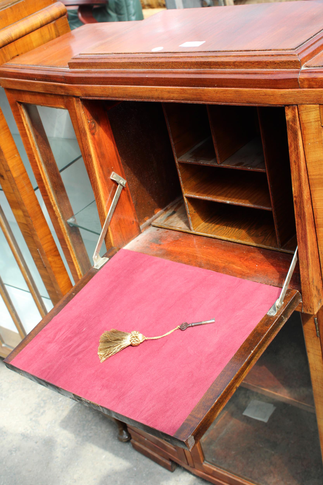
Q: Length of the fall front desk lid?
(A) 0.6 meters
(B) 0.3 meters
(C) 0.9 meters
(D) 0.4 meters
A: A
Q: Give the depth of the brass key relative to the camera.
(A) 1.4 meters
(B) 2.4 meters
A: A
